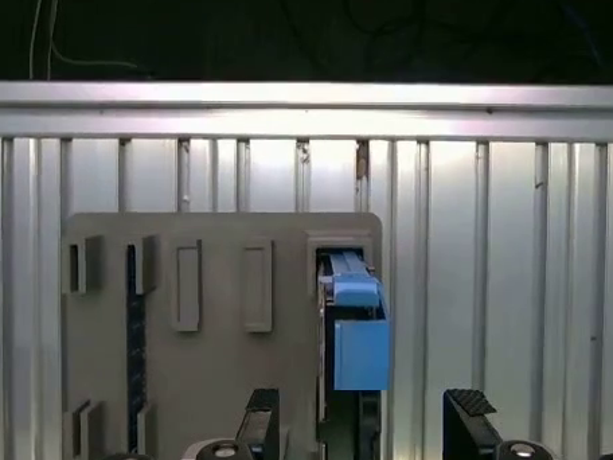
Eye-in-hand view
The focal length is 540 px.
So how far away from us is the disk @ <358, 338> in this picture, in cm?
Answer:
19.8 cm
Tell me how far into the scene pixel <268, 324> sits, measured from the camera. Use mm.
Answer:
343 mm
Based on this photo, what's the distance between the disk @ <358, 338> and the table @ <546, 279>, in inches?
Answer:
8.2 in
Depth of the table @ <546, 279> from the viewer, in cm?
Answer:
35.1 cm
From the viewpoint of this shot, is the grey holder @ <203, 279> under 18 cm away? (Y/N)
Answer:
N
